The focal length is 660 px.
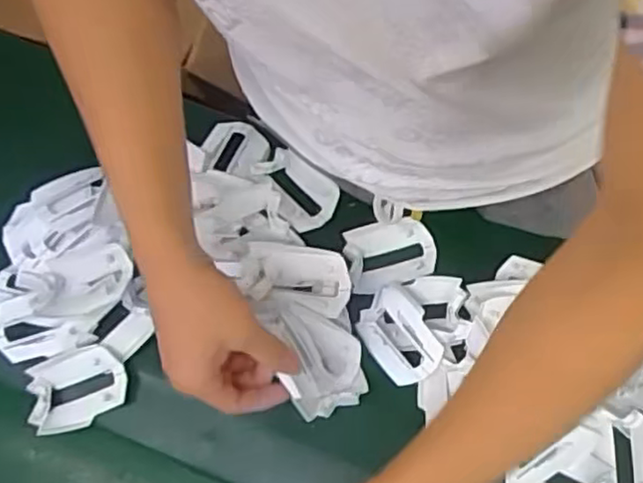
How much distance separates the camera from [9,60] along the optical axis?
2.704ft

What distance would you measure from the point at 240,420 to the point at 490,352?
0.854 feet

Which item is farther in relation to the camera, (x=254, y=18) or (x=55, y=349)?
(x=55, y=349)

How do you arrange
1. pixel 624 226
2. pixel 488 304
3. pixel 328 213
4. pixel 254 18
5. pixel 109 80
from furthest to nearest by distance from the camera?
pixel 328 213
pixel 488 304
pixel 109 80
pixel 254 18
pixel 624 226

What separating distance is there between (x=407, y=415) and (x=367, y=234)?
0.529ft

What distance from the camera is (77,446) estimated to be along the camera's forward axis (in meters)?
0.60

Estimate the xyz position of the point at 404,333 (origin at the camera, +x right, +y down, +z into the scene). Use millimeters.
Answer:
(70, 77, 544)

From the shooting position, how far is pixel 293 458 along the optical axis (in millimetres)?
546

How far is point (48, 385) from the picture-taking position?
0.59 meters

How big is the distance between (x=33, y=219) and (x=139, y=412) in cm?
18.8

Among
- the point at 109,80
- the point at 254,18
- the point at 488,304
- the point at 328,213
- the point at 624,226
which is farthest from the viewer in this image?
the point at 328,213

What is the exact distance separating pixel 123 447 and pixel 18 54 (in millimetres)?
478

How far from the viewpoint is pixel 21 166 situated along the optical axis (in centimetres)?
77.0

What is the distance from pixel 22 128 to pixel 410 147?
511 millimetres

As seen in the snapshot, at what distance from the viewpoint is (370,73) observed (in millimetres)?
377

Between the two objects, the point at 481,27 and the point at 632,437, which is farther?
the point at 632,437

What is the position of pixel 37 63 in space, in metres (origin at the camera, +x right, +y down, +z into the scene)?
(-0.312, -0.196, 0.848)

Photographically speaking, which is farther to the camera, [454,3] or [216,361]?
[216,361]

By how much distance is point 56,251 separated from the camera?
2.000ft

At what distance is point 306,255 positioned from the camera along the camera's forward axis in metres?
0.57

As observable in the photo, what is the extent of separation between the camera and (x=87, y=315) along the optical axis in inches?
23.00

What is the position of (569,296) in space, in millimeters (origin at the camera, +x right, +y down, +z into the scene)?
(126, 28, 320)

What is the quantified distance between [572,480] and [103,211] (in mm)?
440
